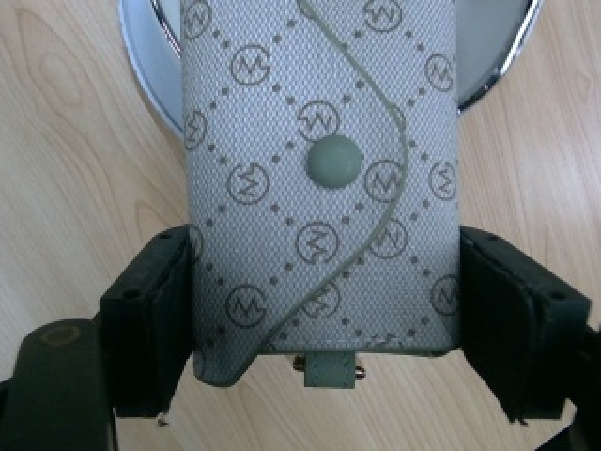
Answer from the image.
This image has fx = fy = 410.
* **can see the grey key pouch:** Yes
